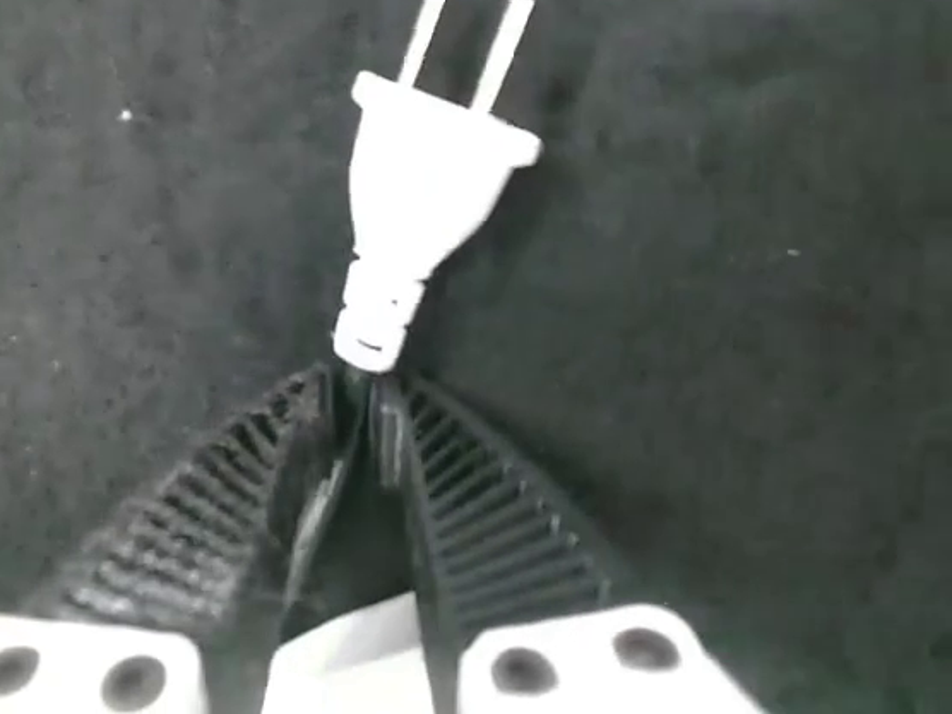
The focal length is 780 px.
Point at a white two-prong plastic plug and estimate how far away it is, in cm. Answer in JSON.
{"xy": [428, 184], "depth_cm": 9.9}
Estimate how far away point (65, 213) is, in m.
0.125
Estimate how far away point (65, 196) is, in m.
0.125
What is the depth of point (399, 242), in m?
0.103
